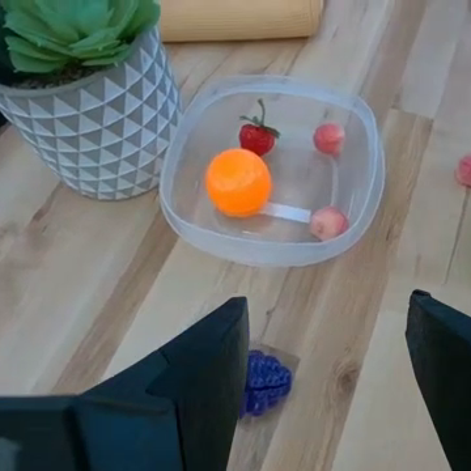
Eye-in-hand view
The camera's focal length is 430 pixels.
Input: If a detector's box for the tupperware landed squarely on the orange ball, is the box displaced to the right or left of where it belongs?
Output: Left
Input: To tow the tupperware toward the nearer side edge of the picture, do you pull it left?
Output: No
